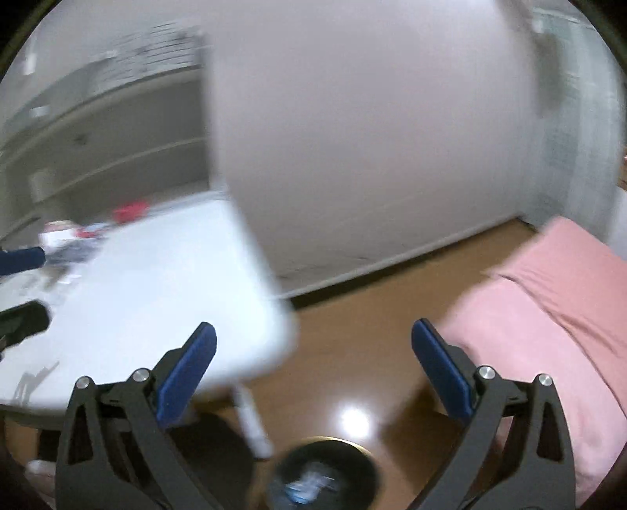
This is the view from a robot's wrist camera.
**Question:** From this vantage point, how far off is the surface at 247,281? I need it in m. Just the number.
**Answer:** 0.247

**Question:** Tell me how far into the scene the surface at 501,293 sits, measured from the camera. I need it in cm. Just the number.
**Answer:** 47.5

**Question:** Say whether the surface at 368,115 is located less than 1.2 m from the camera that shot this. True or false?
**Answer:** True

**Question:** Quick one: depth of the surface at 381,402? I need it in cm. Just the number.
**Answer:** 64.8

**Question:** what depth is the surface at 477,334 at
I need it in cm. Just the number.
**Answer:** 37.8

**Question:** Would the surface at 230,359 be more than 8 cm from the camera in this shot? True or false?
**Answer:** True

